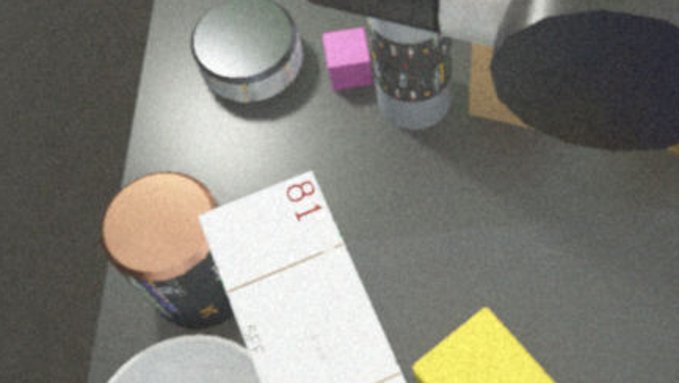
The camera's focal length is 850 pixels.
what is distance of the block @ (347, 58) to the camera
Give it in inches. Round it.
Roughly 27 inches.
Okay, the spot at pixel (129, 99) versus the spot at pixel (366, 57): which one's closer to the camera?
The spot at pixel (366, 57).
How far apart are the block @ (347, 58) and the can @ (167, 248) in real space, point to point, in inches? Round it.
Roughly 9 inches.
ok so the spot at pixel (522, 162) and the can @ (167, 248), which one is further away from the camera in this shot
The spot at pixel (522, 162).
What's the length of the vector from the spot at pixel (522, 162) to the spot at pixel (408, 87), in inches? Round it.
Roughly 4 inches.
I need the actual distance from the spot at pixel (309, 10) to the spot at pixel (276, 57), not the on-screen one. Give it in inches. Round it.
Roughly 3 inches.
What's the distance to the spot at pixel (276, 57) from the camera position, in inches? Round it.
Roughly 27 inches.
